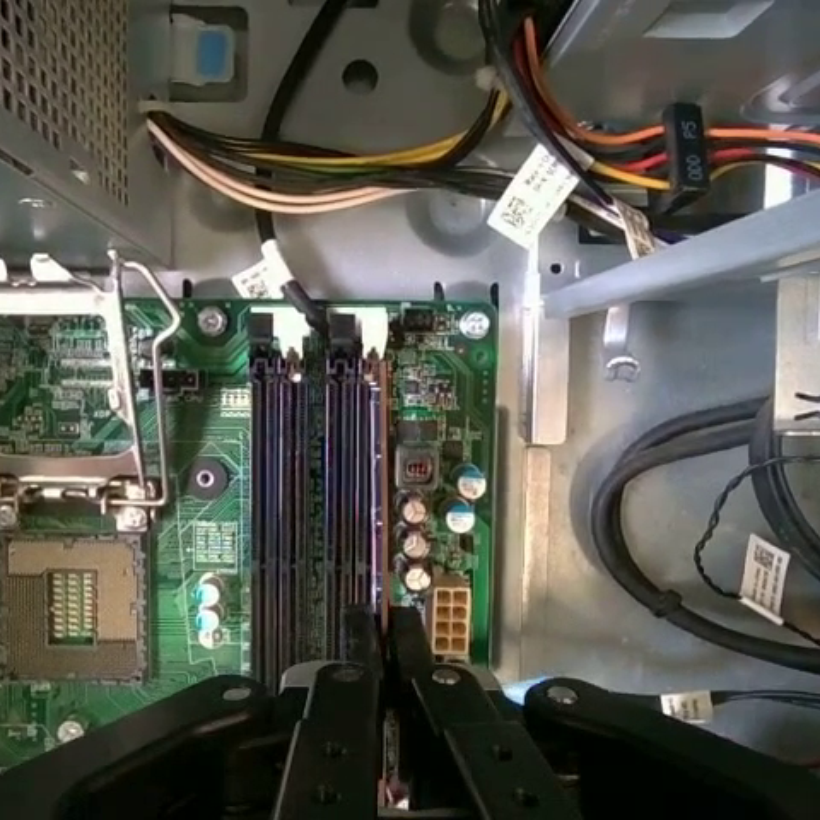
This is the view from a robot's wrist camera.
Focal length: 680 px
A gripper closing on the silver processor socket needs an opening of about 4.0 cm.
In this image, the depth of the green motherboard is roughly 18.7 cm.
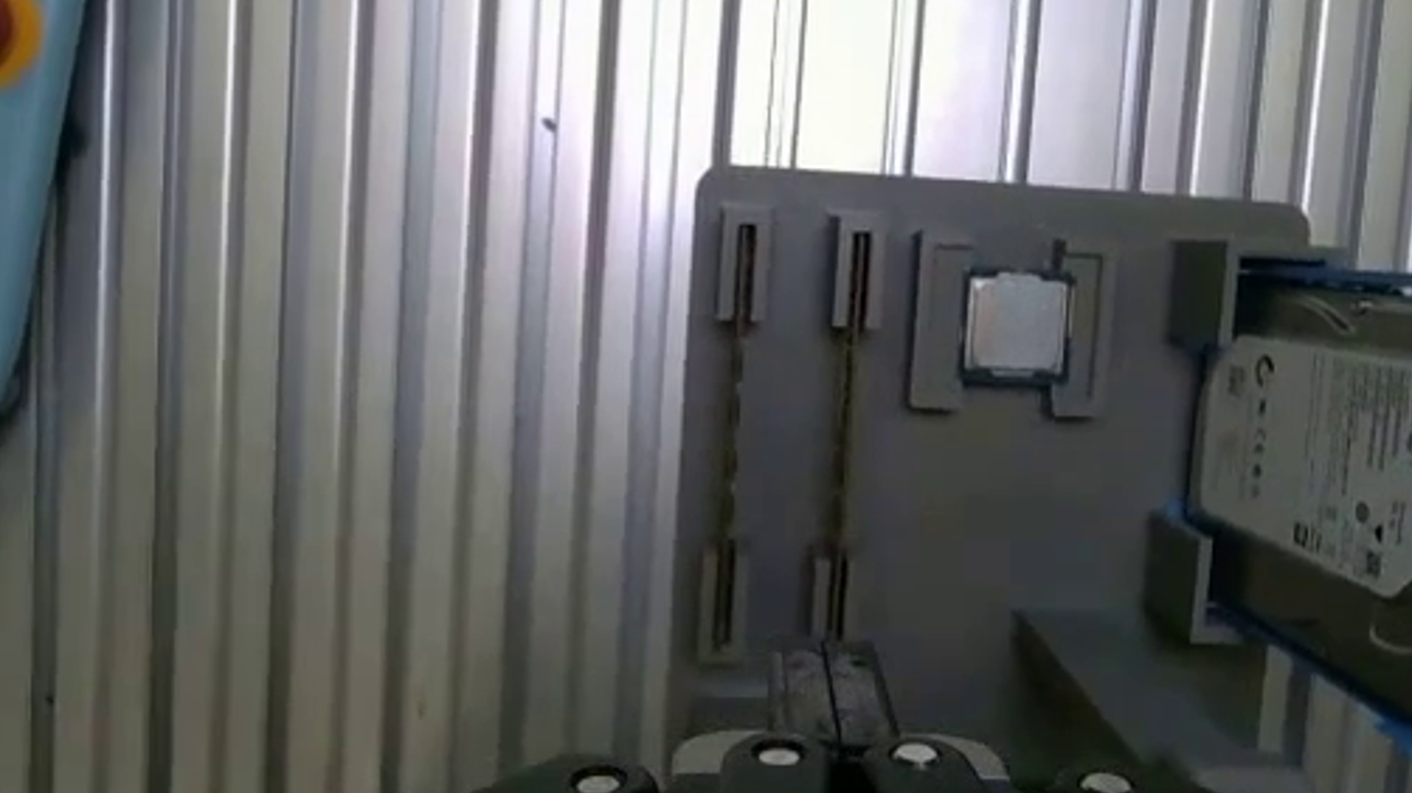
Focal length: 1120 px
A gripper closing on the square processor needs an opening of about 3.4 cm.
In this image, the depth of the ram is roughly 36.6 cm.
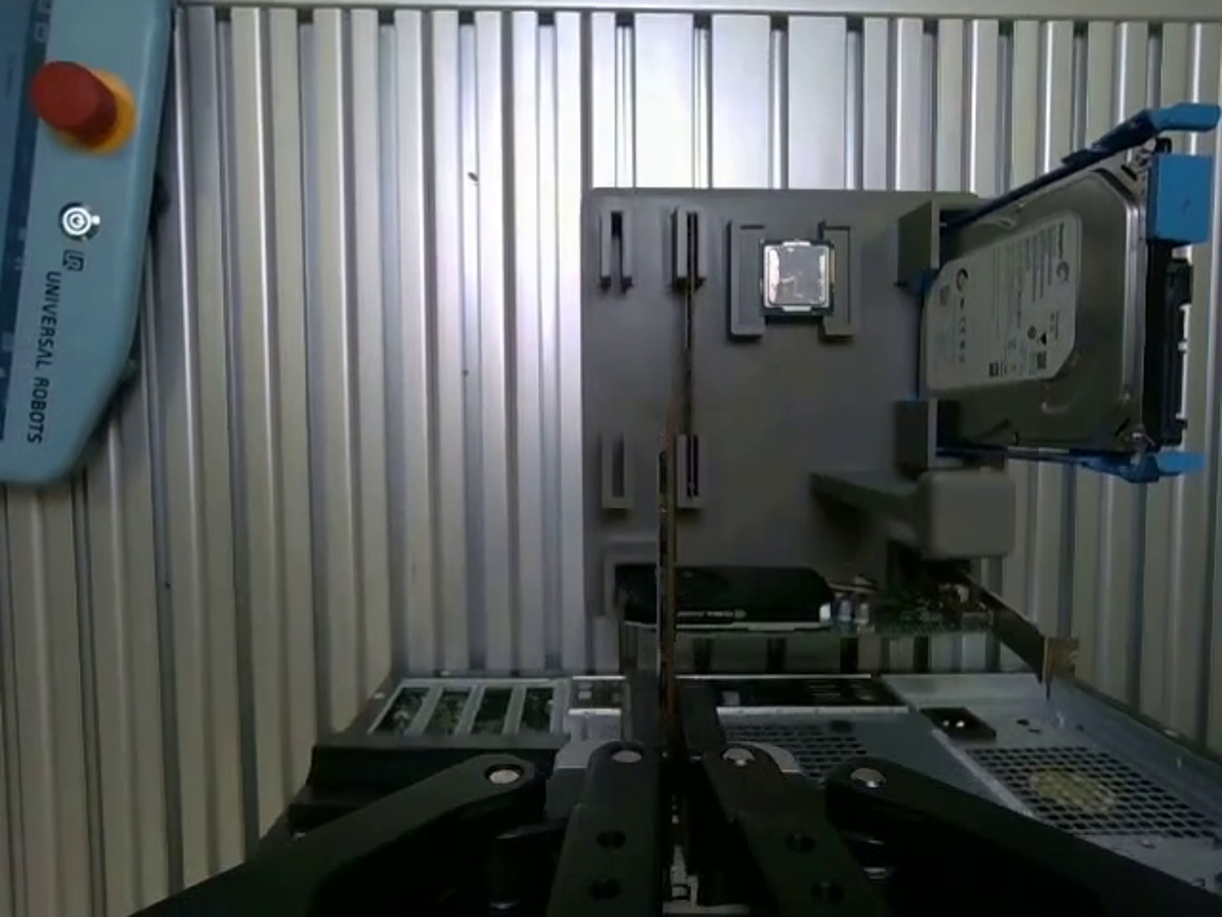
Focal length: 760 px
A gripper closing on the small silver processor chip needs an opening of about 3.3 cm.
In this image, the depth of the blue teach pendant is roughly 33.9 cm.
